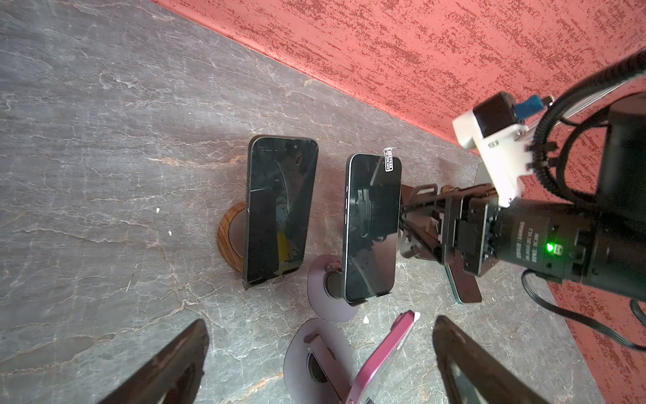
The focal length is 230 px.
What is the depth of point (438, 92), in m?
0.60
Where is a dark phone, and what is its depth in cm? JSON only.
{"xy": [466, 286], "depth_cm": 43.1}
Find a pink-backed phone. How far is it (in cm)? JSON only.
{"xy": [381, 352], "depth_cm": 14.8}
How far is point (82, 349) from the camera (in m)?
0.19
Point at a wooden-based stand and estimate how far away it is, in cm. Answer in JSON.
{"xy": [227, 231], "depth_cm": 27.4}
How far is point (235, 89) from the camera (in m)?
0.40
